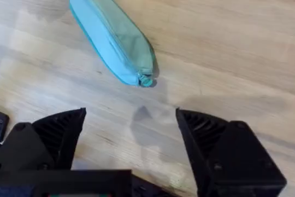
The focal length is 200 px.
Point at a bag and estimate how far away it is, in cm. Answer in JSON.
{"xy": [113, 40], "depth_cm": 32.2}
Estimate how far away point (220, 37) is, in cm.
36.1
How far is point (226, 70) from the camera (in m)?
0.359
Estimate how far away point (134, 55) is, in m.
0.333
